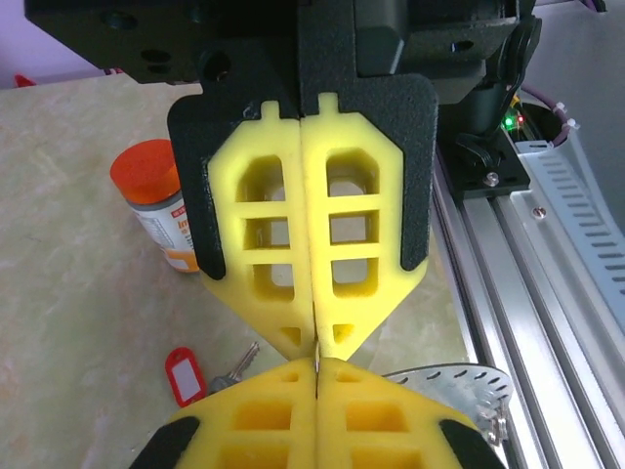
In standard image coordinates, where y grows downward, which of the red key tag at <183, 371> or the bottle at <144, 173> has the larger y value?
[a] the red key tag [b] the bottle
[a] the red key tag
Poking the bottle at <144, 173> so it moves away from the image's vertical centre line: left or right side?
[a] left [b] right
[b] right
